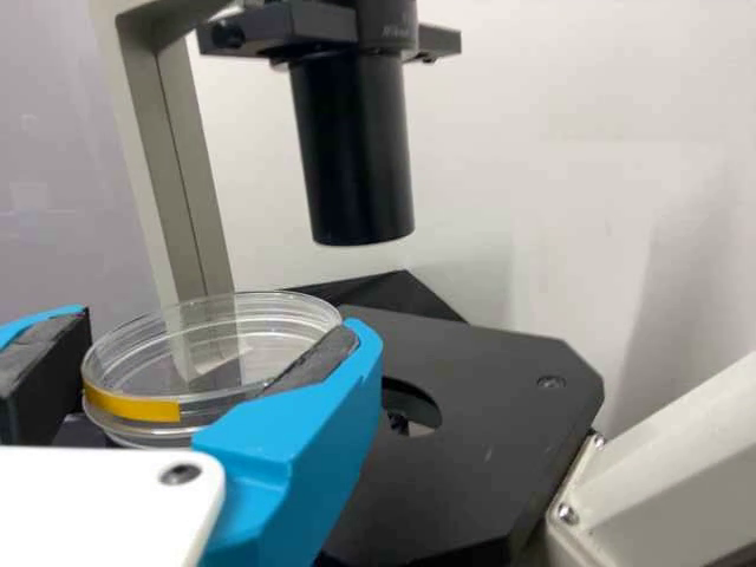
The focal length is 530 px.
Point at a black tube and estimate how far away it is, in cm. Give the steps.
Position in the image: (347, 93)
Edge pixels: (344, 53), (365, 244)
Span in the image = sqrt((365 - 344)**2 + (244 - 53)**2) = 192 px
Actual span ~ 7.3 cm
Distance from the camera = focal length * actual span / span in the image = 530 * 7.3 / 192 = 20.2 cm
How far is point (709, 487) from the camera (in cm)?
15.2
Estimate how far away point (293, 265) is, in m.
1.18
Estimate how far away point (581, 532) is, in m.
0.18
